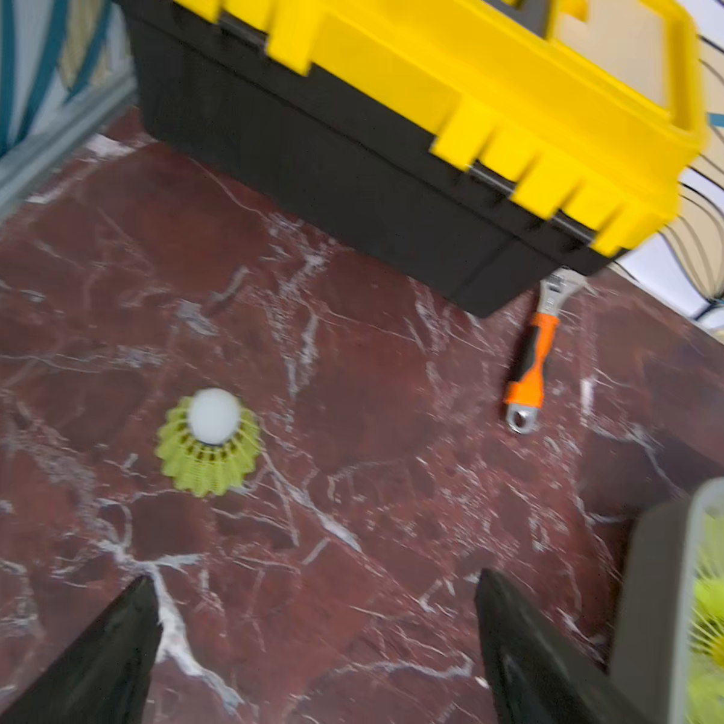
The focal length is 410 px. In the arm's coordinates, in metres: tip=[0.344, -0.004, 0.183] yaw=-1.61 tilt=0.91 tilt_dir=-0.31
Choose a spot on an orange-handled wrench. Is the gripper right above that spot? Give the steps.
Orange-handled wrench: at (545, 325)
Where the gripper would land: (225, 562)
Gap right in the image ≈ 0.265 m
Gap up in the image ≈ 0.180 m
Image right, in the arm's axes = (cos(yaw), sin(yaw)) = (cos(-1.61), sin(-1.61)) = (-0.039, -0.999)
Image up, in the arm's axes = (-sin(yaw), cos(yaw)) = (0.999, -0.039)
Move = gap right × image right + gap up × image up = 0.265 × (-0.039, -0.999) + 0.180 × (0.999, -0.039) = (0.169, -0.272) m
Target = tip + move = (0.344, -0.004) + (0.169, -0.272) = (0.513, -0.276) m
Length of the move = √(0.169² + (-0.272)²) = 0.320 m
Lined up (within 0.02 m)? 0.320 ≥ 0.02, so no
